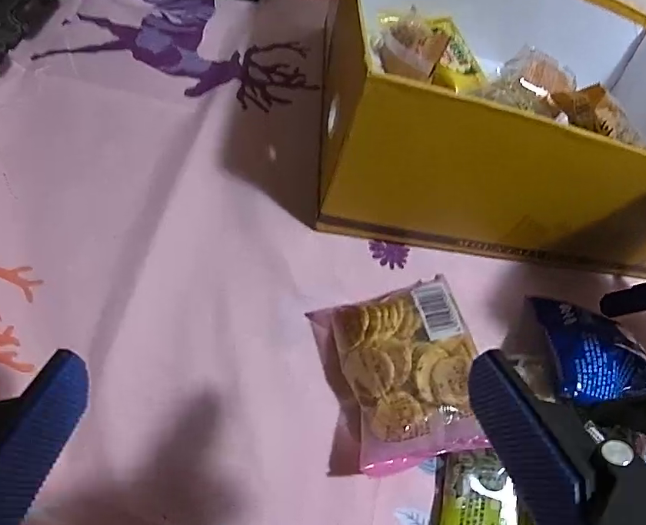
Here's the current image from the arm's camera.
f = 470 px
Figure out whether the point at (x=430, y=133) or the point at (x=111, y=142) is nearer the camera. Answer in a sentence. The point at (x=430, y=133) is the nearer one.
Depth-wise, which is further back, the point at (x=494, y=253) or the point at (x=235, y=309)? Tell me briefly. the point at (x=494, y=253)
does the point at (x=390, y=41) sit further than 44 cm away from the lens
Return a boolean. false
Can you tell me which is farther away, the point at (x=381, y=464) or the point at (x=186, y=49)? Answer in a sentence. That would be the point at (x=186, y=49).
how far is the point at (x=111, y=142) from the point at (x=186, y=49) in real life
Tell me briefly. 11 cm
Between the point at (x=381, y=464) and the point at (x=494, y=253), how far is it? Tell me briefly. Just about 16 cm.
